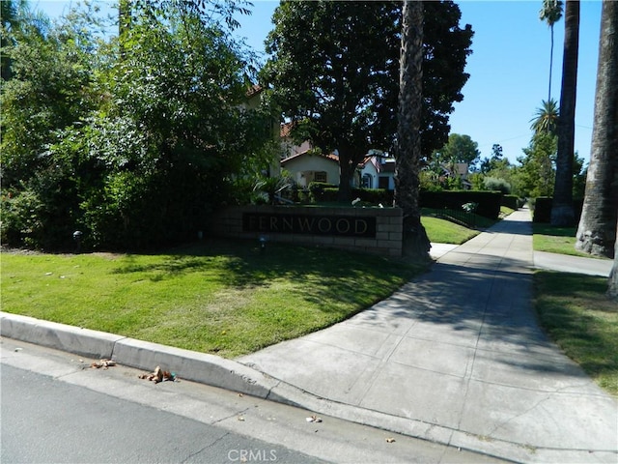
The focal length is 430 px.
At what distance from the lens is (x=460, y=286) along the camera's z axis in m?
7.87

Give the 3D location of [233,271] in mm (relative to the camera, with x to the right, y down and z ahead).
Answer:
(-1389, 717, 7957)

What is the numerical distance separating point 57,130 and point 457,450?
35.5ft

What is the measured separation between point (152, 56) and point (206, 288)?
5638 mm

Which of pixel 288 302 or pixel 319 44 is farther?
pixel 319 44

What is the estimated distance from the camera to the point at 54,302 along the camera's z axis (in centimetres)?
626

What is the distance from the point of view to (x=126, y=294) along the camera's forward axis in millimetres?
6516

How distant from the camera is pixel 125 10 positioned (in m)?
10.1

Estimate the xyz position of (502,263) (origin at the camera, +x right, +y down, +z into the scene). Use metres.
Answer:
(4.93, 0.80, 11.05)

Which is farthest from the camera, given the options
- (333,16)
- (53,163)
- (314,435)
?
(333,16)

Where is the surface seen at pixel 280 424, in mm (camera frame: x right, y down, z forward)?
(-232, 1567, 3533)

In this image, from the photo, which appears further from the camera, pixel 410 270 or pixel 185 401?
pixel 410 270

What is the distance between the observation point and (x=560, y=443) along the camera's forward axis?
10.5ft

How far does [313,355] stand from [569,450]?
240cm

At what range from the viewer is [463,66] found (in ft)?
80.4

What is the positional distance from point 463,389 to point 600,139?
11.7 metres

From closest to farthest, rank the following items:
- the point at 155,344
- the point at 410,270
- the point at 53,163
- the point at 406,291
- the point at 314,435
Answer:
the point at 314,435, the point at 155,344, the point at 406,291, the point at 410,270, the point at 53,163

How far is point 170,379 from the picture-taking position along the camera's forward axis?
439 cm

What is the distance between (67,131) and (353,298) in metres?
7.81

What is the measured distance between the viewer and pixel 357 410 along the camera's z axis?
3701mm

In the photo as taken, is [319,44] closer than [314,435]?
No

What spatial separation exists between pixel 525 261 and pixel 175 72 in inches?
391

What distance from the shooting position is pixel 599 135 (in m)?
12.5
